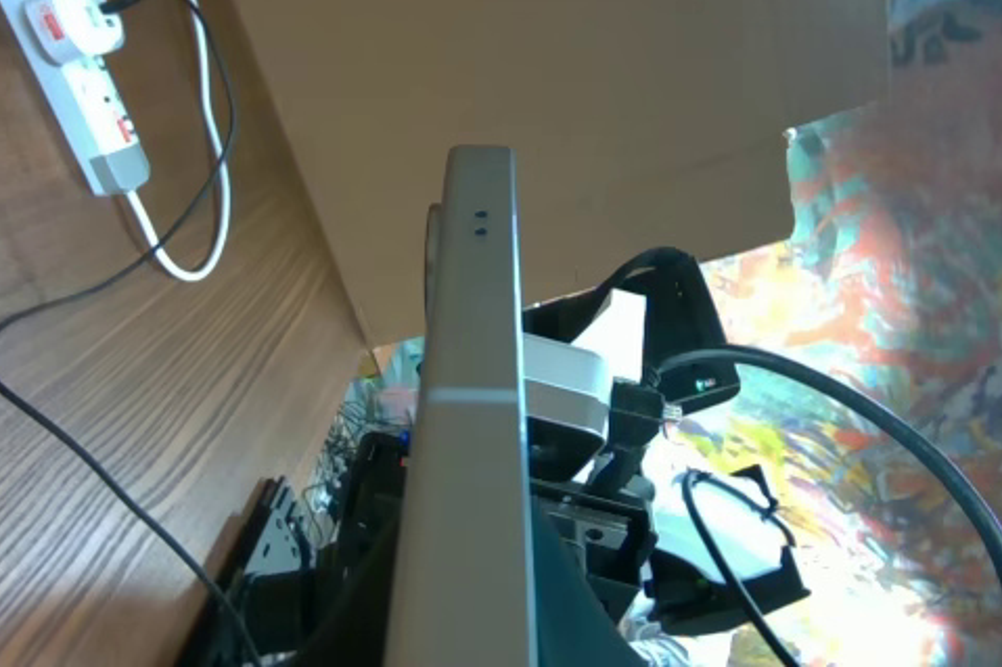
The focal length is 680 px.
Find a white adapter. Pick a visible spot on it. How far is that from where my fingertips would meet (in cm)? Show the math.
Where the fingertips would meet: at (469, 532), depth ≈ 9.5 cm
White adapter: at (67, 36), depth ≈ 47.4 cm
Ahead = object depth − fingertip depth = 47.4 − 9.5 = 37.9 cm
Right of the fingertips ≈ -28.7 cm
Down from the fingertips ≈ -21.4 cm
Straight-line distance = √(ahead² + right² + down²) = √(37.9² + (-28.7)² + (-21.4)²) = 52.1 cm
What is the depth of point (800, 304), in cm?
258.8
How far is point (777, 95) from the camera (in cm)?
89.4
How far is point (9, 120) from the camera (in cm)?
46.8
